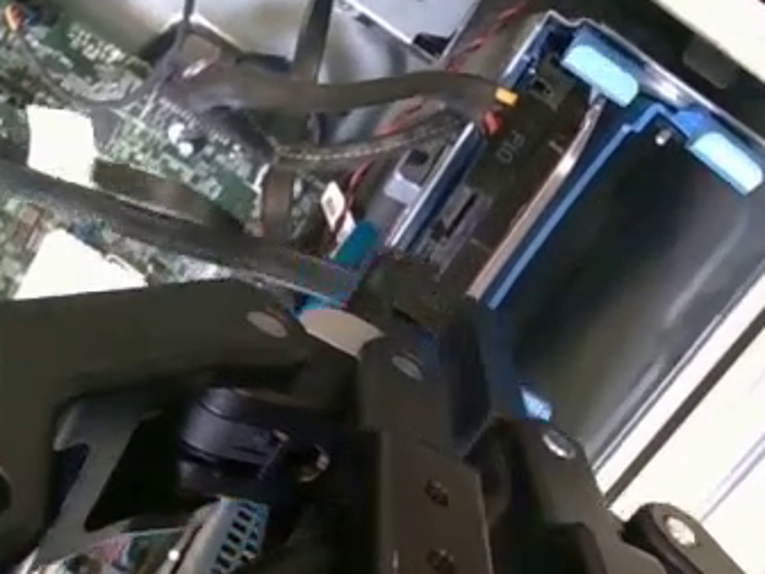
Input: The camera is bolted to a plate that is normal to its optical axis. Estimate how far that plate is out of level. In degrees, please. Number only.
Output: 16
